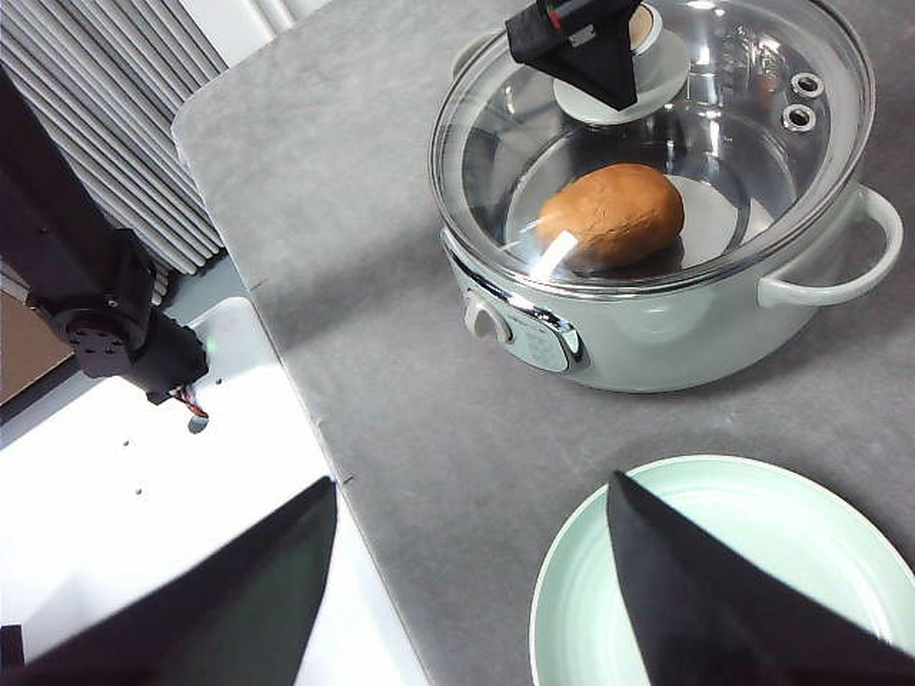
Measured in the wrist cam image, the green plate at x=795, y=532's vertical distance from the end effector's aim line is 6.2 inches down.
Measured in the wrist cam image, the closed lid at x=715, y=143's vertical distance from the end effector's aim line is 1.5 inches up.
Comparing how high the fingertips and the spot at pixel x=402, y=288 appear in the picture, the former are lower.
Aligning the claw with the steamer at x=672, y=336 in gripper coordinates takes 4.3 inches right and 2.0 inches down.
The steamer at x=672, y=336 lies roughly 9.8 inches from the fingertips.
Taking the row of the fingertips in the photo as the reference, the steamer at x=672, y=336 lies above it.
